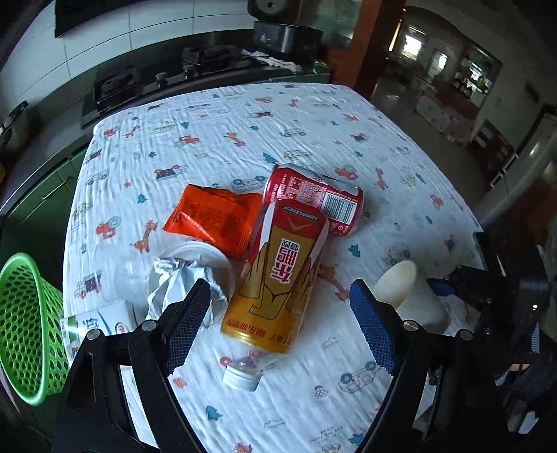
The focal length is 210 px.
The segment joining the surface at x=169, y=220 and the surface at x=420, y=315 has a length of 28.7cm.
The segment joining the surface at x=360, y=205 and the surface at x=283, y=156 has a length of 17.1cm.
The segment joining the surface at x=104, y=264 and the surface at x=149, y=189 has a length of 12.9cm.
The camera is separated from the surface at x=420, y=315 by 15.2cm.
The camera is separated from the surface at x=149, y=189 by 27.4cm.
Relative to the camera, the surface at x=169, y=220 sits at a depth of 23.5cm.
Of the two, the surface at x=104, y=264 and the surface at x=283, y=156, the farther is the surface at x=283, y=156.
